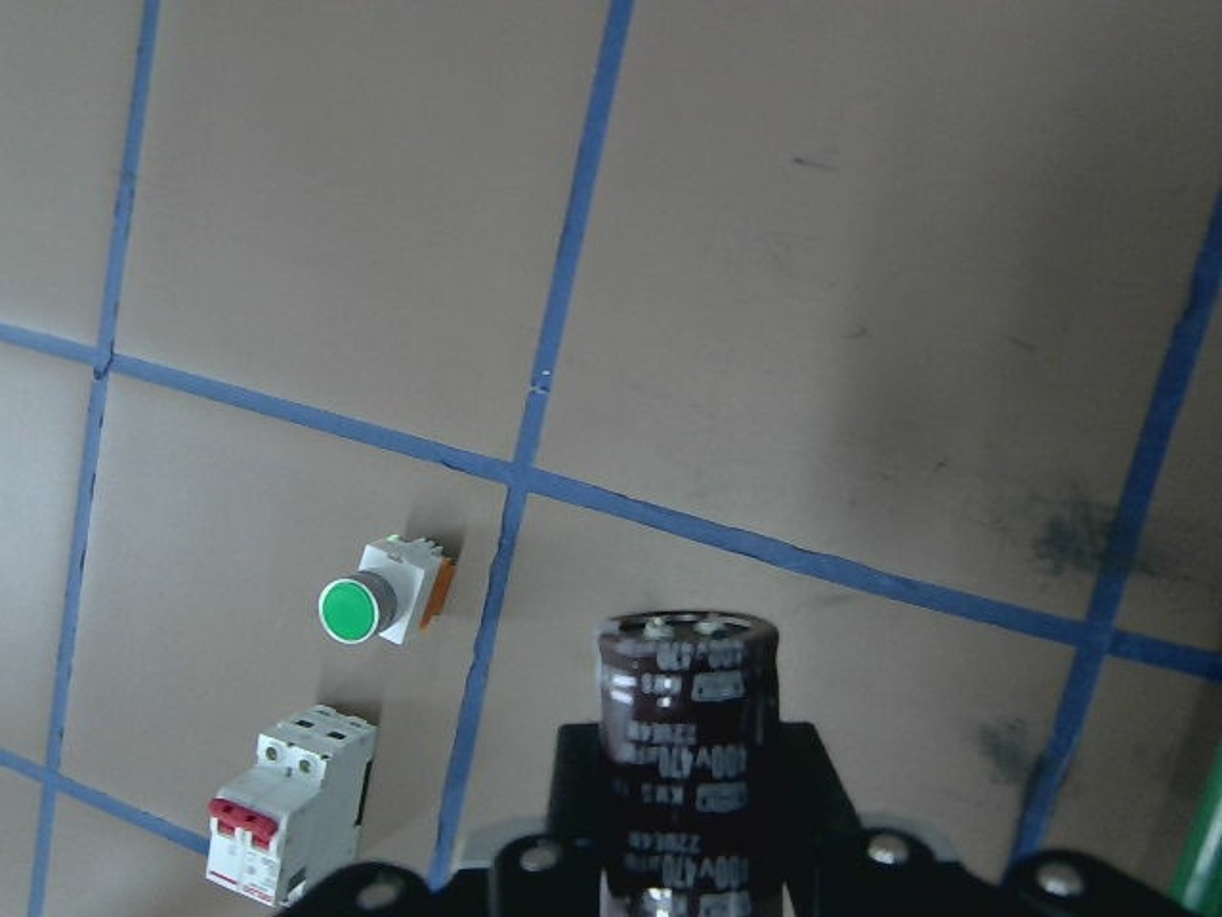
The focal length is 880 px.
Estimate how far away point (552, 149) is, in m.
0.383
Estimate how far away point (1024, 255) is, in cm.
33.4
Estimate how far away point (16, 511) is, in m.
0.488
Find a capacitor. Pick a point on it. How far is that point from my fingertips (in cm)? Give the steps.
Where the fingertips would meet: pixel (684, 778), depth ≈ 16.0 cm
Capacitor: pixel (690, 726), depth ≈ 12.8 cm
Ahead = object depth - fingertip depth = 12.8 - 16.0 = -3.2 cm
Right of the fingertips ≈ -0.2 cm
Down from the fingertips ≈ -1.9 cm
Straight-line distance = √(ahead² + right² + down²) = √((-3.2)² + (-0.2)² + (-1.9)²) = 3.7 cm
